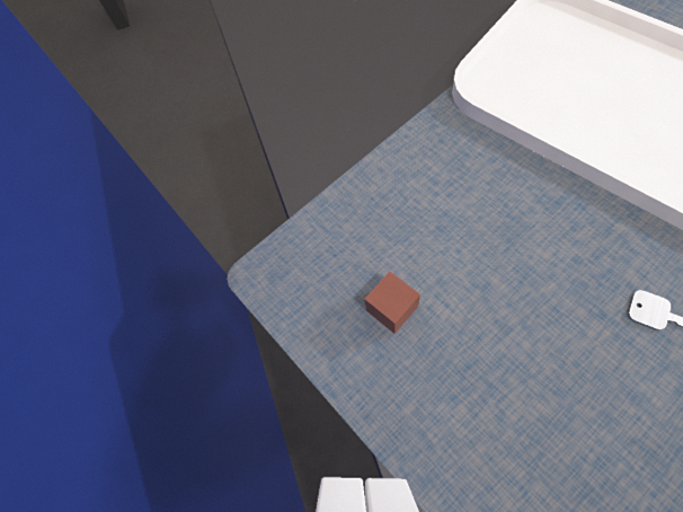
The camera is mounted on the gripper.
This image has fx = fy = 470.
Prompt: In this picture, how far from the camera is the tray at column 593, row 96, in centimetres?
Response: Somewhere near 42.3 cm.

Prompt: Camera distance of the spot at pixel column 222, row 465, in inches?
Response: Estimated at 24.8 in.

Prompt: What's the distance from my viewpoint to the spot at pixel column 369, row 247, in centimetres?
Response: About 38.5 cm from the camera.

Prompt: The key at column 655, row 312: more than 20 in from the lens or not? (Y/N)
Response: N

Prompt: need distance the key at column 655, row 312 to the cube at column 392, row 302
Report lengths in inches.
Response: They're about 7.4 in apart.

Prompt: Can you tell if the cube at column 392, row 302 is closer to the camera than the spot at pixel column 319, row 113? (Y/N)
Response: Y

